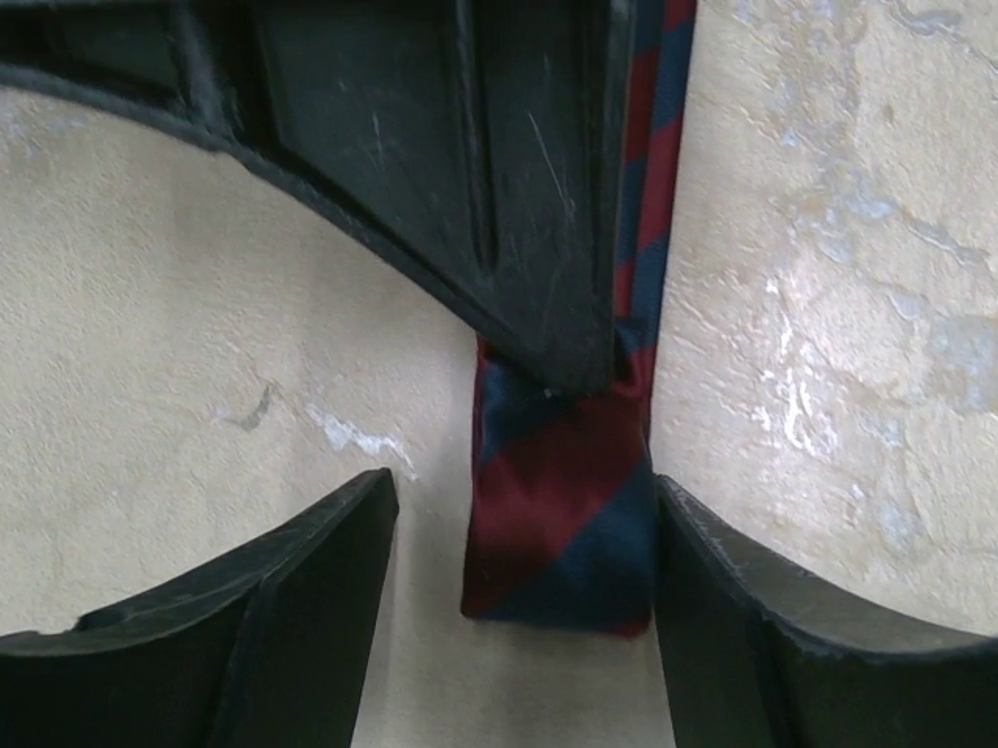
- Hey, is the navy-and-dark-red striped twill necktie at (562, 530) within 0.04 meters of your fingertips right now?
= Yes.
